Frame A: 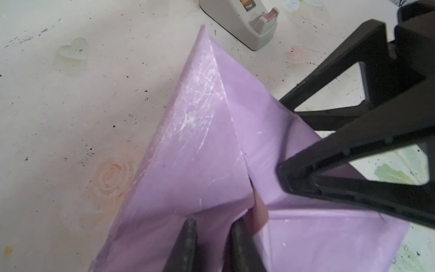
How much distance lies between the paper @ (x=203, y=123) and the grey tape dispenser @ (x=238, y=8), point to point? It comes to 25.0 cm.
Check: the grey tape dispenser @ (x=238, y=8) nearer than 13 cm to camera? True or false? False
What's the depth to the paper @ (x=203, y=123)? 10.6 cm from the camera.
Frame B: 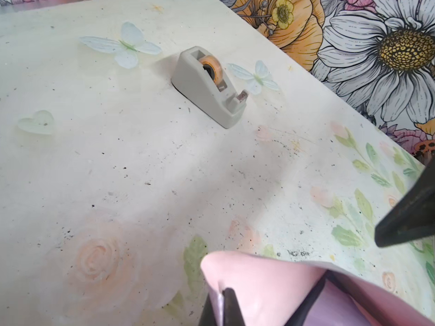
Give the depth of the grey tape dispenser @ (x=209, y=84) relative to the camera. 34.2 cm or so.
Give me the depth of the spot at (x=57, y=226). 21.7 cm from the camera.
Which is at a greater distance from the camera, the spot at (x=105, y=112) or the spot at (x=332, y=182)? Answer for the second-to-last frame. The spot at (x=105, y=112), it's more distant.
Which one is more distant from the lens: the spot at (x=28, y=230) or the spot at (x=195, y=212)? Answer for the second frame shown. The spot at (x=195, y=212) is more distant.
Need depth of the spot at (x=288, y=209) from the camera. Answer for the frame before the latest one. Roughly 10.9 cm from the viewpoint.
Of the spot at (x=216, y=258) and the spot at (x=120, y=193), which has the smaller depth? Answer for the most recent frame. The spot at (x=216, y=258) is nearer the lens.
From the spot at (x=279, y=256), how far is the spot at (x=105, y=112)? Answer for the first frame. My estimate is 22.2 cm.
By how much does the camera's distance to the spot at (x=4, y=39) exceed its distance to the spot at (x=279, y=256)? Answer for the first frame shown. My estimate is 15.7 cm.
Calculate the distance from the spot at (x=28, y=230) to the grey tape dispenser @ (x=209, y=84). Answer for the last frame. Just about 25.9 cm.
